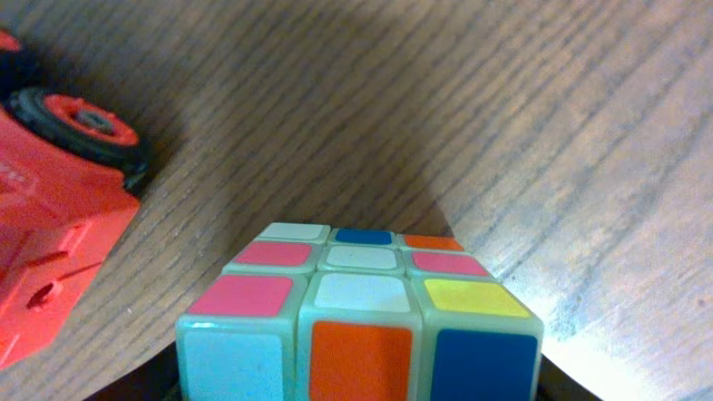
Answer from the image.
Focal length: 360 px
[request] Please tell me the depth of the spot at (375, 209) as seen from the camera. Give it in cm. A rough figure will do. Leave out the unit.
[reply] 11
[request] At which pixel can you see a puzzle cube, and how far away, in cm?
[reply] (357, 323), 6 cm
